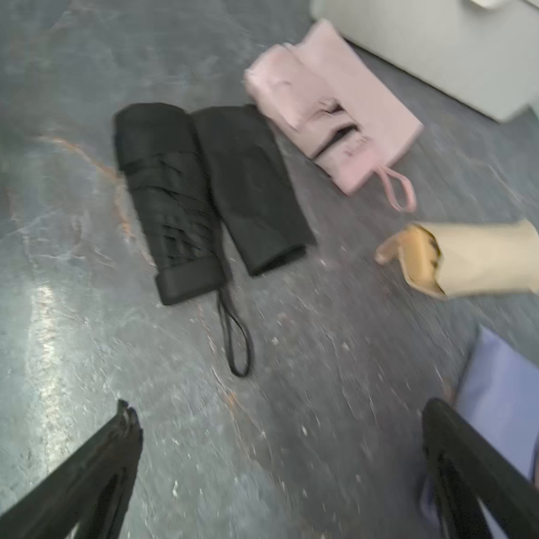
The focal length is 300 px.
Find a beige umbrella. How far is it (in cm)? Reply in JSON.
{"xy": [477, 260], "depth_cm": 30.0}
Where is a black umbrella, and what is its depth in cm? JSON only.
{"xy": [170, 196], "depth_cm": 24.2}
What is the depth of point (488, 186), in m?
0.398
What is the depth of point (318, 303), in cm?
28.9
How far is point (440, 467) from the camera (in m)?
0.083
